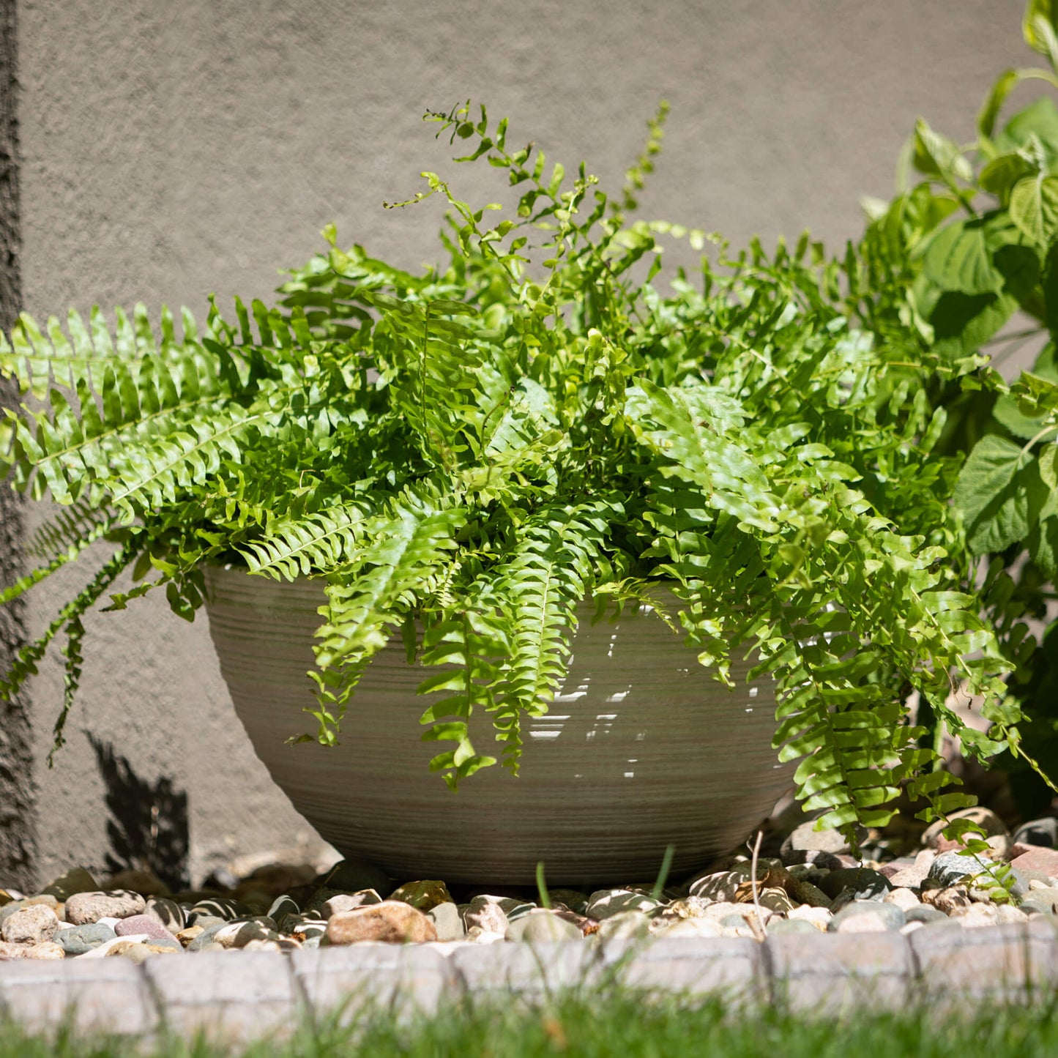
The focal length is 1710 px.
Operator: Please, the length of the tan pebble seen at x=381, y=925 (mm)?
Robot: 65 mm
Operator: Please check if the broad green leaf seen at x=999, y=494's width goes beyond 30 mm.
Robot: yep
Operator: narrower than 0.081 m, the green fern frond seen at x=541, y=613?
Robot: yep
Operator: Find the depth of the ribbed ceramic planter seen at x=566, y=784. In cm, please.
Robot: 115.2 cm
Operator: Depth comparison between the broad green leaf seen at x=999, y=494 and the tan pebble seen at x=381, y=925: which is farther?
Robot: the broad green leaf
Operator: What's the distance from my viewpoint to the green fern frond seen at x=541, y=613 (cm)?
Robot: 106.4 cm
